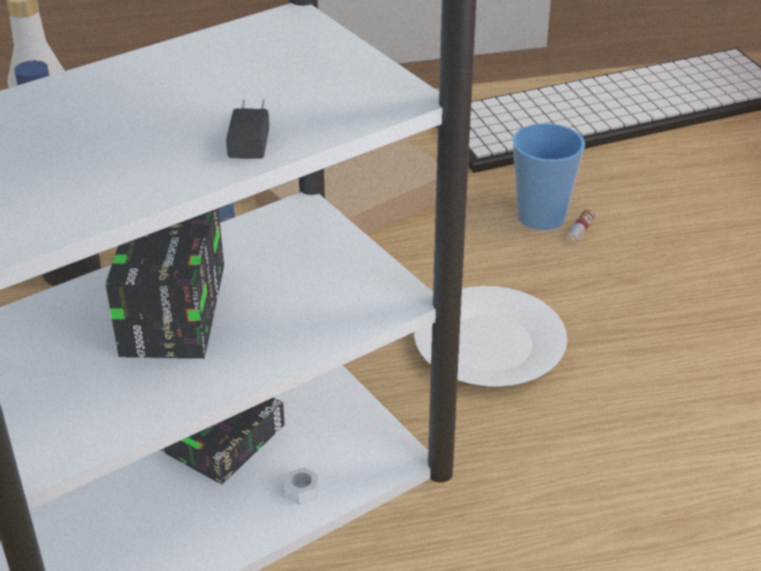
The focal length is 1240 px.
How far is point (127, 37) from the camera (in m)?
3.584
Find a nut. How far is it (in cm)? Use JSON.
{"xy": [301, 479], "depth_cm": 101.4}
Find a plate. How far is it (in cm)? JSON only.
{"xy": [503, 337], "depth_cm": 117.3}
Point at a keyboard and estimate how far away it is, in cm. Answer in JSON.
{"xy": [619, 104], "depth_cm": 149.1}
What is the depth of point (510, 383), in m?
1.108
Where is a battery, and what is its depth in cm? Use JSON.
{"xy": [580, 226], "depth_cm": 129.5}
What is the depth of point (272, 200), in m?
1.319
